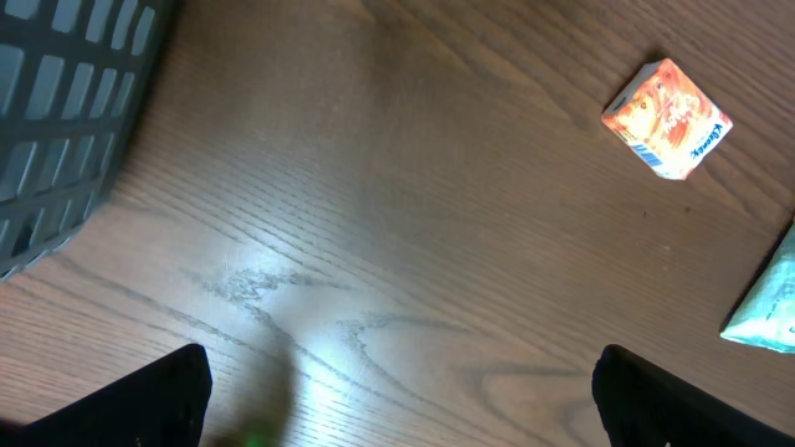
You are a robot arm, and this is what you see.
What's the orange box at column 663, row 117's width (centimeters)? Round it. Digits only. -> 7
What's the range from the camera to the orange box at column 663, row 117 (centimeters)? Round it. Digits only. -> 28
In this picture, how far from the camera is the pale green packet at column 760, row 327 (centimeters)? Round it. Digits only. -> 36
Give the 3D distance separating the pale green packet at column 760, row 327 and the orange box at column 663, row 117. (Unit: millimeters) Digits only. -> 233
